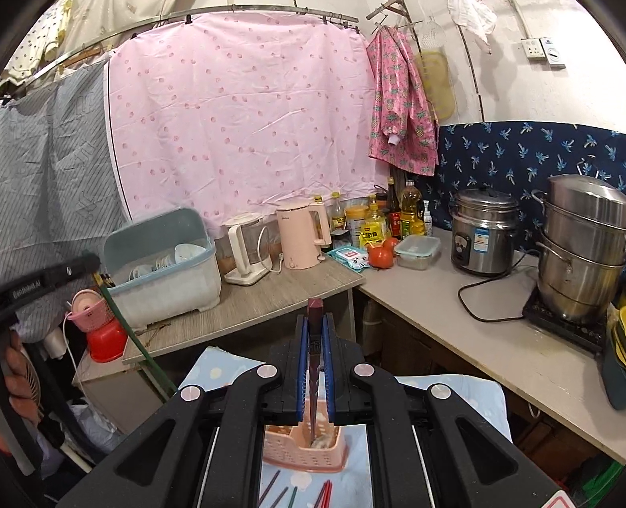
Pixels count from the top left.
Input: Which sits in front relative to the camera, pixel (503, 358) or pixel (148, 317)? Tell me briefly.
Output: Of pixel (148, 317) and pixel (503, 358), the one nearer the lens is pixel (503, 358).
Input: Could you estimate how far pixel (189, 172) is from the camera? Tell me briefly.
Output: Pixel (189, 172) is at a depth of 791 mm.
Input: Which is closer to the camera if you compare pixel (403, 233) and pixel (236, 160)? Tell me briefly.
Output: Looking at pixel (403, 233) and pixel (236, 160), what sits nearer the lens is pixel (236, 160).
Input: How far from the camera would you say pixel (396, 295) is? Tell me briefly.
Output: Pixel (396, 295) sits 708 mm from the camera.
